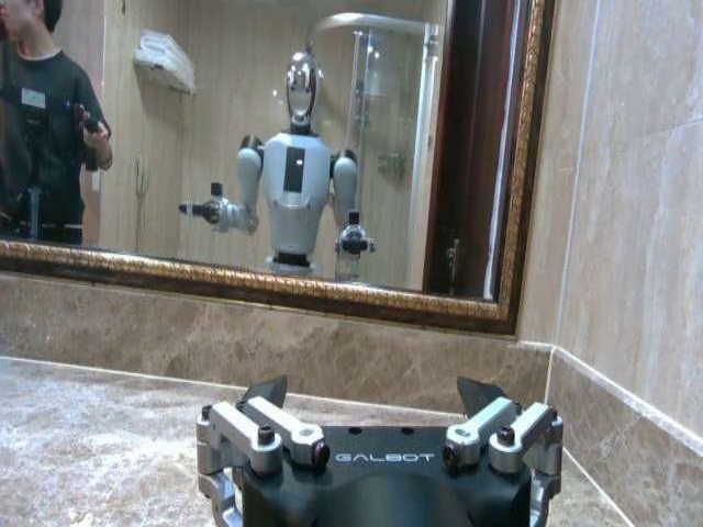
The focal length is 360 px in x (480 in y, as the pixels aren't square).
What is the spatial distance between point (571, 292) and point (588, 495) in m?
0.307

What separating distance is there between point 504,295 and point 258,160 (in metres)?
1.108

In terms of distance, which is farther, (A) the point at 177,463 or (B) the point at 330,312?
(B) the point at 330,312

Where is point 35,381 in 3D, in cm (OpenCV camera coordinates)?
(-64.9, 16.7, 72.6)

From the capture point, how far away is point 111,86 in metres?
2.073

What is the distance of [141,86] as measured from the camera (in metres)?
2.338

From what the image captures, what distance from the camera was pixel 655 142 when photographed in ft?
1.919

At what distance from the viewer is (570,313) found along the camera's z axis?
77.1 centimetres

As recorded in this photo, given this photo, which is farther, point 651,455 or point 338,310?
point 338,310

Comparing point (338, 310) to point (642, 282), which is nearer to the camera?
point (642, 282)

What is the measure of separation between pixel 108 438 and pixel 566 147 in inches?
39.15

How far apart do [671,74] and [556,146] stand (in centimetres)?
22.9

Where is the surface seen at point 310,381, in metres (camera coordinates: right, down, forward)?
(-0.101, 0.190, 0.829)

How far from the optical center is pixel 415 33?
230.8cm

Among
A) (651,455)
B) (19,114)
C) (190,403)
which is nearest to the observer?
(651,455)

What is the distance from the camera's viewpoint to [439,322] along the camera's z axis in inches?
31.69

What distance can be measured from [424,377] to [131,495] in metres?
0.577

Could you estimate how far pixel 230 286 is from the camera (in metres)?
0.808

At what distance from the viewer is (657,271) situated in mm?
561

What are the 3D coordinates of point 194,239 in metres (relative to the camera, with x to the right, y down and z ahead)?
(-1.323, -0.202, 2.972)

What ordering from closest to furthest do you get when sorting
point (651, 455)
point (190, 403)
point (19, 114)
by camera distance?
point (651, 455), point (190, 403), point (19, 114)

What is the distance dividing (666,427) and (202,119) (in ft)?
10.279

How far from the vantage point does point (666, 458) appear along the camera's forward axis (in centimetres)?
50.4
